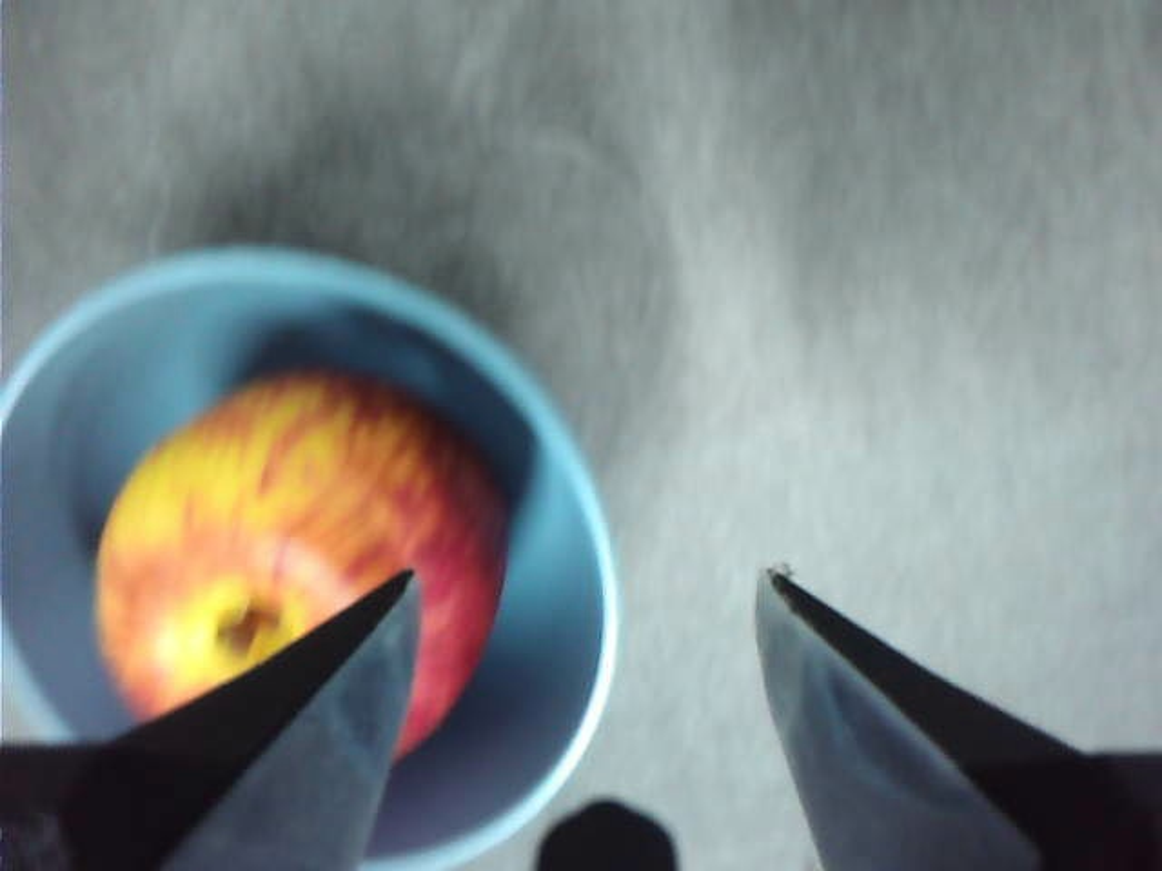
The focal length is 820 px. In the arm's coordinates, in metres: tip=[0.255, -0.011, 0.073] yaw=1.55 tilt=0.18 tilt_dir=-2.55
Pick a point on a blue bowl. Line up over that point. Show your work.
Blue bowl: at (545, 436)
Where the gripper would land: (611, 523)
Offset right in the picture ≈ -0.013 m
Offset up in the picture ≈ 0.019 m
Picture right, in the arm's axes = (cos(yaw), sin(yaw)) = (cos(1.55), sin(1.55)) = (0.021, 1.000)
Picture up, in the arm's axes = (-sin(yaw), cos(yaw)) = (-1.000, 0.021)
Move = offset right × picture right + offset up × picture up = -0.013 × (0.021, 1.000) + 0.019 × (-1.000, 0.021) = (-0.019, -0.013) m
Goal = tip + move = (0.255, -0.011) + (-0.019, -0.013) = (0.236, -0.024) m
Length of the move = √((-0.019)² + (-0.013)²) = 0.023 m
Lined up before the move (within 0.02 m)? 0.023 ≥ 0.02, so no
